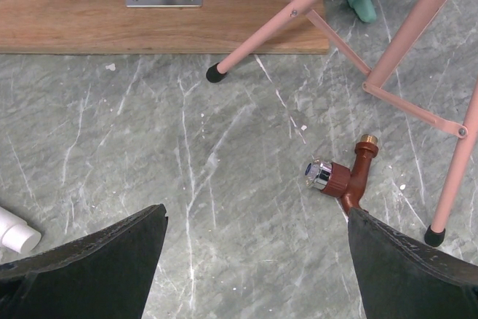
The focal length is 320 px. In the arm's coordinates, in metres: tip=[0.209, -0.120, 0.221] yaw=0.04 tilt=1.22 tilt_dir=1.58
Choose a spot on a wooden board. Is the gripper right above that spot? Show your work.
Wooden board: at (57, 27)
Spot straight below the gripper: (244, 254)
Error right in the image ≈ -0.251 m
Error up in the image ≈ 0.275 m
Image right, in the arm's axes = (cos(yaw), sin(yaw)) = (cos(0.04), sin(0.04)) = (0.999, 0.040)
Image up, in the arm's axes = (-sin(yaw), cos(yaw)) = (-0.040, 0.999)
Move = error right × image right + error up × image up = -0.251 × (0.999, 0.040) + 0.275 × (-0.040, 0.999) = (-0.262, 0.265) m
New position = tip + move = (0.209, -0.120) + (-0.262, 0.265) = (-0.053, 0.145) m
Length of the move = √((-0.262)² + 0.265²) = 0.373 m
Lined up (within 0.02 m)? 0.373 ≥ 0.02, so no
